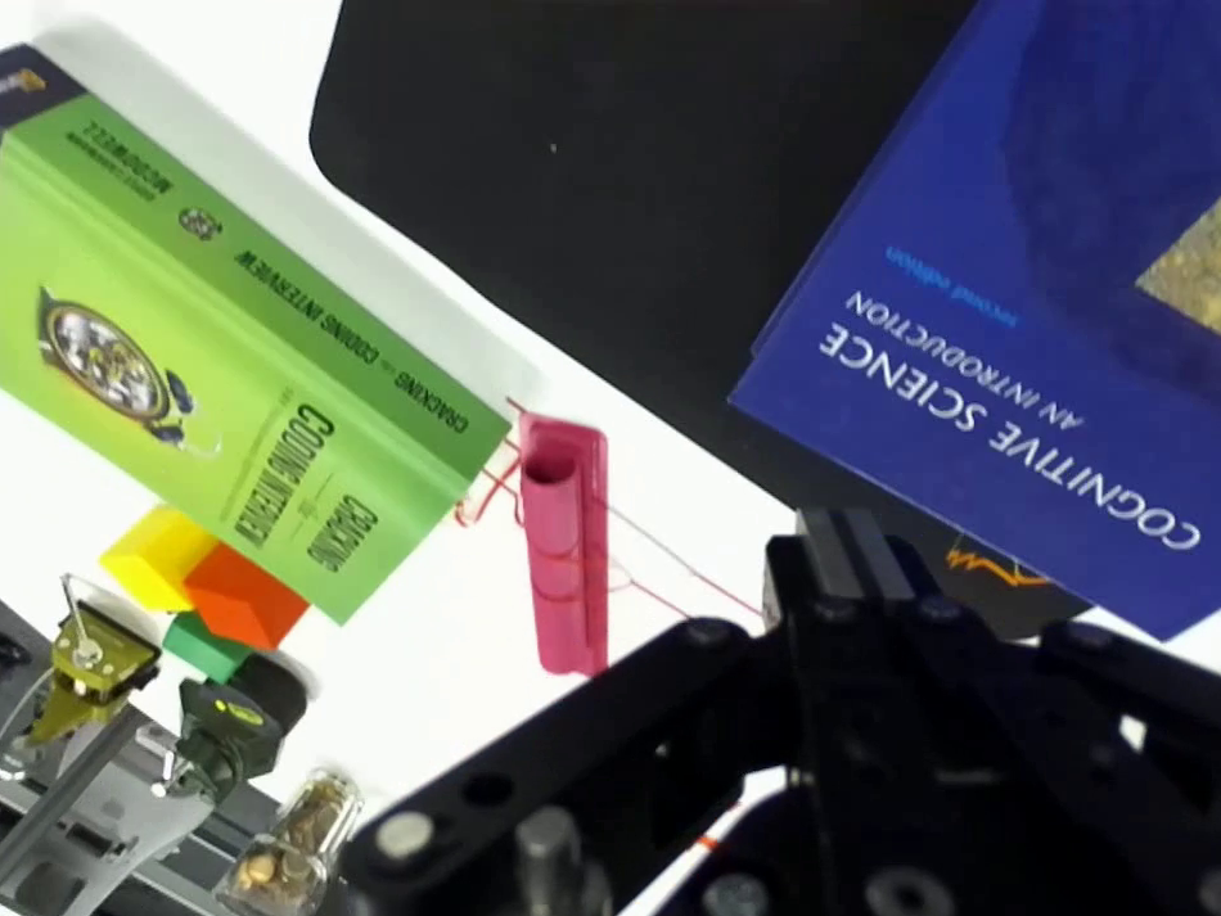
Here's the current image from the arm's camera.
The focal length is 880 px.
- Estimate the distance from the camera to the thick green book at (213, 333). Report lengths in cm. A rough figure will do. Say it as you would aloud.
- Thirty-seven centimetres
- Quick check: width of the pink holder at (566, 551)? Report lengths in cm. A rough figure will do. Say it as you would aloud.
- Four centimetres
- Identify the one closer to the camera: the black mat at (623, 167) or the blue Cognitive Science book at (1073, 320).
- The blue Cognitive Science book
